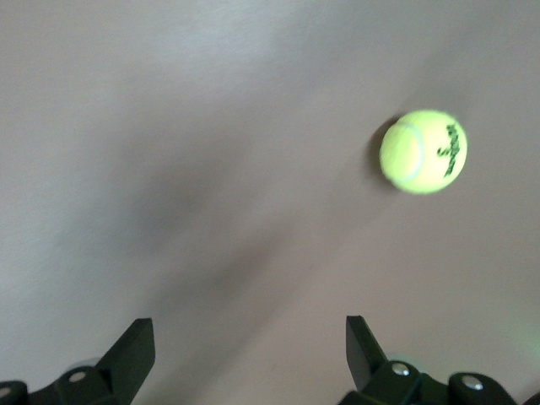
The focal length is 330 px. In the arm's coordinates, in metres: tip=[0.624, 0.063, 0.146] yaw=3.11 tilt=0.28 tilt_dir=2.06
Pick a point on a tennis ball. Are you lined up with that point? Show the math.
Tennis ball: pixel (423, 153)
Where the gripper would land: (235, 211)
Error right in the image ≈ 0.145 m
Error up in the image ≈ 0.060 m
Image right, in the arm's axes = (cos(yaw), sin(yaw)) = (cos(3.11), sin(3.11)) = (-1.000, 0.032)
Image up, in the arm's axes = (-sin(yaw), cos(yaw)) = (-0.032, -1.000)
Move = error right × image right + error up × image up = 0.145 × (-1.000, 0.032) + 0.060 × (-0.032, -1.000) = (-0.147, -0.055) m
Goal = tip + move = (0.624, 0.063) + (-0.147, -0.055) = (0.477, 0.008) m
Length of the move = √((-0.147)² + (-0.055)²) = 0.157 m
Lined up (within 0.02 m)? 0.157 ≥ 0.02, so no
